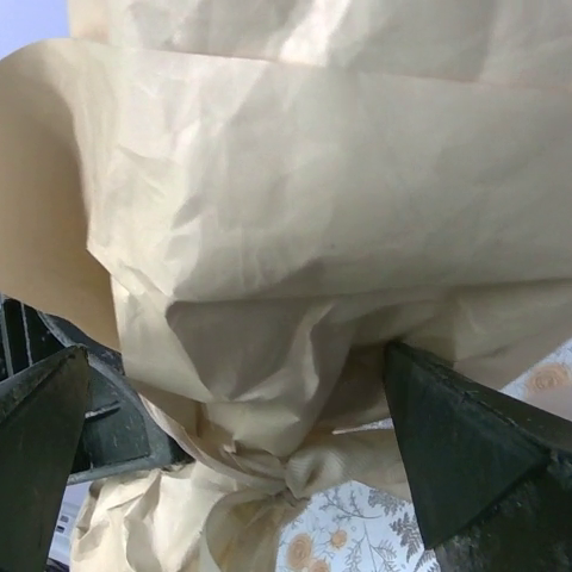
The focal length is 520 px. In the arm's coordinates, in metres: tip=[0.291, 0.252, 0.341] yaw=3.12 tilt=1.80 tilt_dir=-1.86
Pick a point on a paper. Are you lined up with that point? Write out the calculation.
Paper: pixel (277, 184)
Spot straight below the gripper: (235, 355)
Gap right in the picture ≈ 0.051 m
Gap up in the picture ≈ -0.029 m, ignoring height (the point only appears above the landing spot because of the viewpoint)
Picture right, in the arm's axes = (cos(yaw), sin(yaw)) = (cos(3.12), sin(3.12)) = (-1.000, 0.022)
Picture up, in the arm's axes = (-sin(yaw), cos(yaw)) = (-0.022, -1.000)
Move = gap right * picture right + gap up * picture up = 0.051 * (-1.000, 0.022) + (-0.029) * (-0.022, -1.000) = (-0.050, 0.030) m
Target = tip + move = (0.291, 0.252) + (-0.050, 0.030) = (0.241, 0.282) m
Length of the move = sqrt((-0.050)^2 + 0.030^2) = 0.058 m
Lined up (within 0.02 m)? 0.058 >= 0.02, so no
